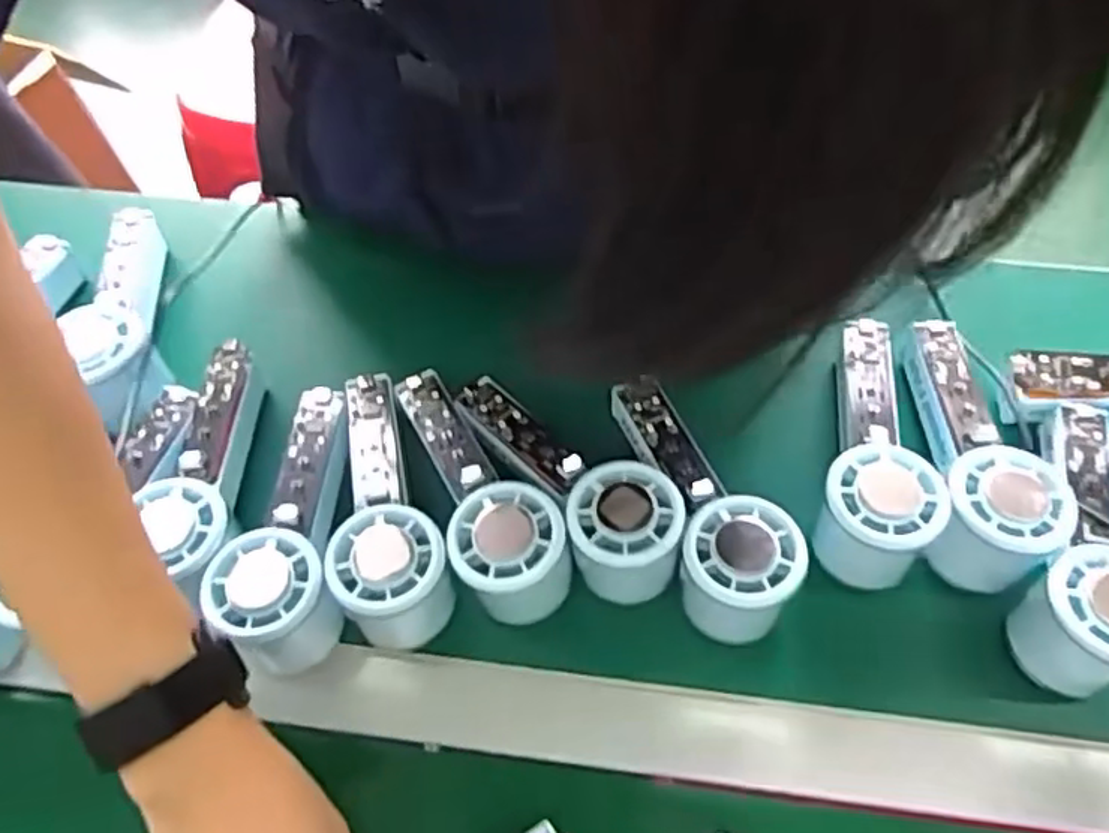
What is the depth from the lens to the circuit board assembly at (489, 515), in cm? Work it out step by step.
Opposite edges: (434, 371), (517, 625)
True span across the view: about 14.2 cm
Span in the image = sqrt((517 - 434)^2 + (625 - 371)^2) = 267 px
Focal length: about 840 px
Distance = focal length * true span / span in the image = 840 * 14.2 / 267 = 44.7 cm
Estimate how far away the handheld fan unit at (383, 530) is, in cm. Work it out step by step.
Opposite edges: (346, 383), (432, 640)
True span across the view: about 14.4 cm
Span in the image = sqrt((432 - 346)^2 + (640 - 383)^2) = 271 px
Distance = focal length * true span / span in the image = 840 * 14.4 / 271 = 44.6 cm
